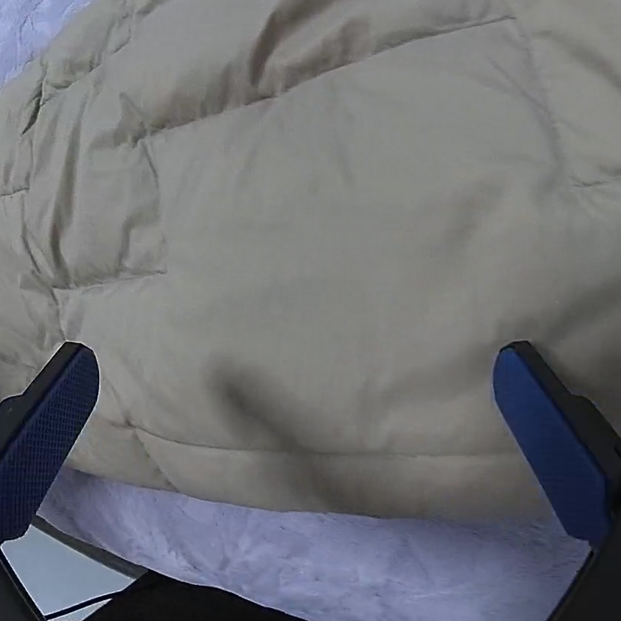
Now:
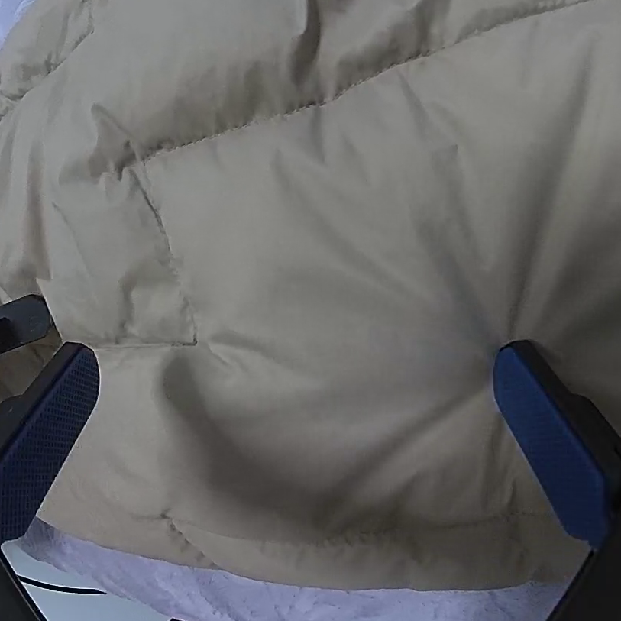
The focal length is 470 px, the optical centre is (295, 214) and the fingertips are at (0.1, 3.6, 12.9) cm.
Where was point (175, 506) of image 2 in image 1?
[143, 413]
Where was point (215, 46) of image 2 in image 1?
[204, 55]
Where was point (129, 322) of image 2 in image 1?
[125, 256]
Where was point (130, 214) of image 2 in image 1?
[136, 173]
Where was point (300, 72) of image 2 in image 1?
[256, 74]
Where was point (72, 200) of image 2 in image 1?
[97, 163]
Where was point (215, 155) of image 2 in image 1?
[198, 132]
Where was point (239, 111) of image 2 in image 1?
[216, 102]
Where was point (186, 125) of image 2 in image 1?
[180, 111]
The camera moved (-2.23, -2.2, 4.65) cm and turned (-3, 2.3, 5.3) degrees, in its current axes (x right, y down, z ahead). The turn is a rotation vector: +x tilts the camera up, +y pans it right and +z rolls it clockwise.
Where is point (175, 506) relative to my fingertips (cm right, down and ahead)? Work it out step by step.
Match in image 1: (143, 413)
Lens distortion: too large to triangulate
Depth by eye ≈ 14.4 cm
Right of the camera ≈ -4.4 cm
Down from the camera ≈ 10.7 cm
From the fingertips = (right, down, depth) - fingertips = (-4.4, 10.7, 14.4) - (0.1, 3.6, 12.9) = (-4.5, 7.1, 1.5) cm
Between the fingers? no
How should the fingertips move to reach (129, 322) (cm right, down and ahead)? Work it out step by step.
Match in image 1: (125, 256)
Lens distortion: large, but it mostly cancels out here
With the camera's turn undone = (125, 256) rotated by (3, -2.3, -5.3) degrees = (108, 248)
Shift in y = 248 - 322 = -74 px
Pixels from centre = 248 - 214 = 34 px
Depth = (focal length × move down - pixels from centre × move ahead) / shift = (470 × (-2.2) - 34 × 4.65) / (-74) = (-1034 - 158.1) / (-74) = -1192.1 / (-74) = 16.1 cm
Right of the camera ≈ -6.1 cm
Down from the camera ≈ 4.0 cm
From the fingertips = (right, down, depth) - fingertips = (-6.1, 4.0, 16.1) - (0.1, 3.6, 12.9) = (-6.2, 0.4, 3.2) cm
Between the fingers? no
